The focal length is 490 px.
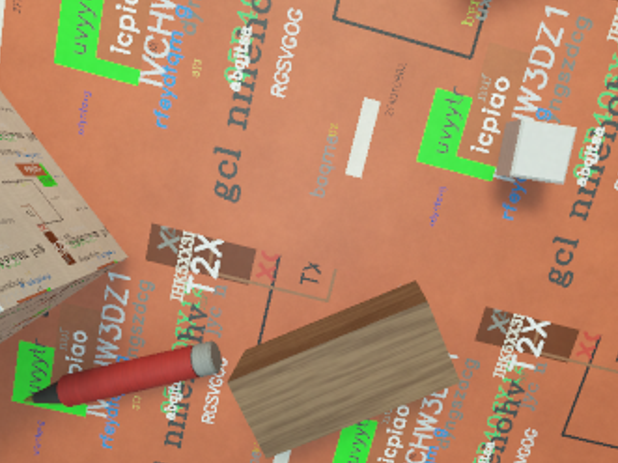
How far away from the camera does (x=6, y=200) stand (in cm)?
19.3

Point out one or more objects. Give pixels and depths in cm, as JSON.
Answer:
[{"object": "block", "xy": [342, 370], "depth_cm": 20.5}, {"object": "cube", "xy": [536, 152], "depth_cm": 19.9}, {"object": "marker", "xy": [131, 376], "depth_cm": 23.6}]

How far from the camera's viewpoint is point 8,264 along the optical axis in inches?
6.82

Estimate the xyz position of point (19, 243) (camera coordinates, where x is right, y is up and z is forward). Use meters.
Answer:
(-0.099, -0.005, 0.184)

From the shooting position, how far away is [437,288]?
0.233m

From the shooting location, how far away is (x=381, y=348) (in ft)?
0.662

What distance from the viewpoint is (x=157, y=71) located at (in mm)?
232

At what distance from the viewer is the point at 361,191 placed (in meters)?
0.231

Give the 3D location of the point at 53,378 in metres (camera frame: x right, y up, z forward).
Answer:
(-0.125, -0.074, 0.256)

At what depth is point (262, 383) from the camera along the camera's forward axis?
20.8cm

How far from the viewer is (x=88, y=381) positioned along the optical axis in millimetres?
239
